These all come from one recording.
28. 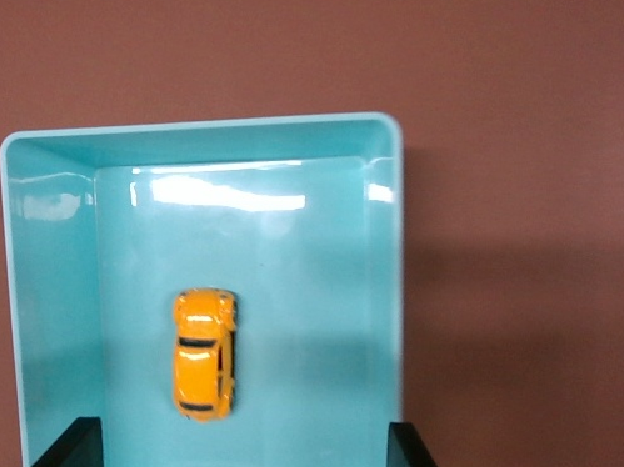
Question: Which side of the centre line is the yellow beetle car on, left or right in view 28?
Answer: Left

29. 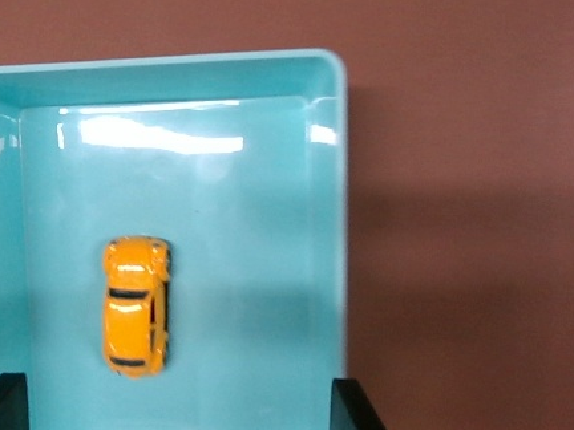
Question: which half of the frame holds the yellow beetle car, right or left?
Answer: Left

